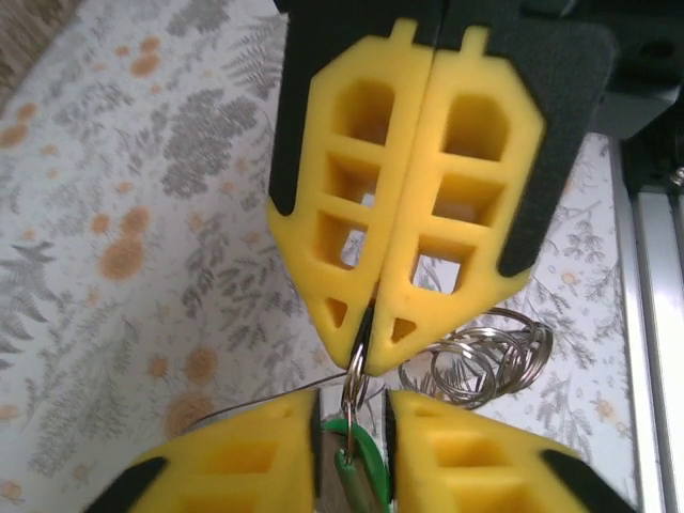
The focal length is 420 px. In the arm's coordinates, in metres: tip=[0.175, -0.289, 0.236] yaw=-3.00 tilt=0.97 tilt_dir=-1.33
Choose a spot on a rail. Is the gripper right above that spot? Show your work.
Rail: at (652, 321)
Going straight down, the gripper lands at: (353, 409)
Gap right in the picture ≈ 0.188 m
Gap up in the picture ≈ 0.089 m
Picture right, in the arm's axes = (cos(yaw), sin(yaw)) = (cos(-3.00), sin(-3.00)) = (-0.990, -0.141)
Picture up, in the arm's axes = (-sin(yaw), cos(yaw)) = (0.141, -0.990)
Move = gap right × picture right + gap up × picture up = 0.188 × (-0.990, -0.141) + 0.089 × (0.141, -0.990) = (-0.174, -0.115) m
Goal = tip + move = (0.175, -0.289) + (-0.174, -0.115) = (0.001, -0.404) m
Distance to move = √((-0.174)² + (-0.115)²) = 0.209 m
Lined up (within 0.02 m)? 0.209 ≥ 0.02, so no
